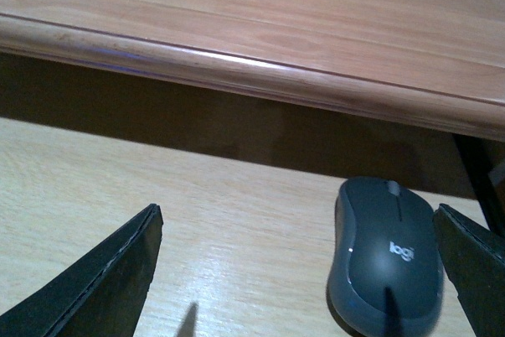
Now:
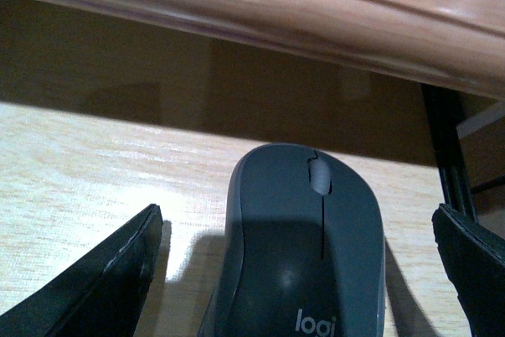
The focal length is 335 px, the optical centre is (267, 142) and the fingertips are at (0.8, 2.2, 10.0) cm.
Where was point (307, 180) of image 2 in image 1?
[387, 189]
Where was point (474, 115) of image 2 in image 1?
[499, 163]
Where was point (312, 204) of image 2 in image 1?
[391, 199]
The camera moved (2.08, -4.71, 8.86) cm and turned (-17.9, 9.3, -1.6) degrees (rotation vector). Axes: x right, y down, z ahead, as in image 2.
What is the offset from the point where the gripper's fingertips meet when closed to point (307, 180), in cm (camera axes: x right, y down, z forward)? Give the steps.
Match in image 1: (387, 189)
Lens distortion: small
Without the rotation = (387, 189) rotated by (17.9, -9.3, 1.6) degrees = (329, 86)
Disparity in y = 86 - 180 = -94 px
Pixels from centre = 86 - 142 = -56 px
Depth = (focal length * move down - pixels from centre * move ahead) / disparity = (335 * (-4.71) - (-56) * 8.86) / (-94) = (-1577.85 - (-496.16)) / (-94) = -1081.69 / (-94) = 11.5 cm
Right of the camera = (x - centre x) * depth / focal length = (307 - 267) * 11.5 / 335 = 1.4 cm
Down from the camera = (y - centre y) * depth / focal length = (180 - 142) * 11.5 / 335 = 1.3 cm
From the fingertips = (right, down, depth) - fingertips = (1.4, 1.3, 11.5) - (0.8, 2.2, 10.0) = (0.6, -0.9, 1.5) cm
Would the fingertips close on that exact spot? no
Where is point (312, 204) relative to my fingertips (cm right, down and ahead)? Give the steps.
Match in image 1: (391, 199)
Lens distortion: small
Without the rotation = (391, 199) rotated by (17.9, -9.3, 1.6) degrees = (331, 96)
Disparity in y = 96 - 204 = -108 px
Pixels from centre = 96 - 142 = -46 px
Depth = (focal length * move down - pixels from centre * move ahead) / disparity = (335 * (-4.71) - (-46) * 8.86) / (-108) = (-1577.85 - (-407.56)) / (-108) = -1170.29 / (-108) = 10.8 cm
Right of the camera = (x - centre x) * depth / focal length = (312 - 267) * 10.8 / 335 = 1.5 cm
Down from the camera = (y - centre y) * depth / focal length = (204 - 142) * 10.8 / 335 = 2.0 cm
From the fingertips = (right, down, depth) - fingertips = (1.5, 2.0, 10.8) - (0.8, 2.2, 10.0) = (0.7, -0.2, 0.8) cm
Would the fingertips close on that exact spot? maybe
